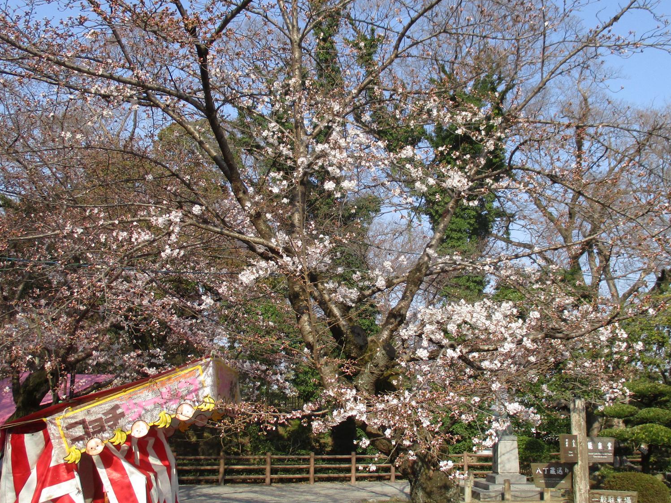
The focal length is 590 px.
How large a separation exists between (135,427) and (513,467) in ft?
33.5

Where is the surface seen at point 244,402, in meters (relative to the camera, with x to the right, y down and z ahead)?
(-0.84, 1.40, 5.47)

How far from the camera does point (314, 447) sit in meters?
18.5

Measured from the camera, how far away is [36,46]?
215 inches

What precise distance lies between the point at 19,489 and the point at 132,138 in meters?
5.13

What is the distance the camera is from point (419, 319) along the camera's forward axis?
7.57 metres

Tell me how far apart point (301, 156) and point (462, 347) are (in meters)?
2.59

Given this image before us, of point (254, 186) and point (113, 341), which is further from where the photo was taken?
point (113, 341)

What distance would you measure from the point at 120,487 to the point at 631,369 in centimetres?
733

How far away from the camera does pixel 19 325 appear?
9.54m

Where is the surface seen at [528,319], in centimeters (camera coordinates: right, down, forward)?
(222, 78, 669)

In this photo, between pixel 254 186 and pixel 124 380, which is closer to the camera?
pixel 254 186

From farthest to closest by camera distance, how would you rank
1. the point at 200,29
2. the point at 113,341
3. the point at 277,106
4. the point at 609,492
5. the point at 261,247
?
the point at 113,341 → the point at 609,492 → the point at 277,106 → the point at 261,247 → the point at 200,29

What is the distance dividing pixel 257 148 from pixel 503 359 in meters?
4.64

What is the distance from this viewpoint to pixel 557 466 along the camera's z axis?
1100 centimetres

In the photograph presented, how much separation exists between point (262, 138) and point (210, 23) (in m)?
2.72

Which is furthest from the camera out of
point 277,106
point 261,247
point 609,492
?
point 609,492

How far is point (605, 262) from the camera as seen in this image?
841 centimetres

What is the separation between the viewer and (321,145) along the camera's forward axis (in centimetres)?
638

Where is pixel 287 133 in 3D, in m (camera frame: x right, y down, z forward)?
(-0.53, -1.32, 6.61)

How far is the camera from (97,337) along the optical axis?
9.35m

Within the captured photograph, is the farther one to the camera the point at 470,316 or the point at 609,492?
the point at 609,492

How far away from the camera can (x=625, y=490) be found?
1099cm
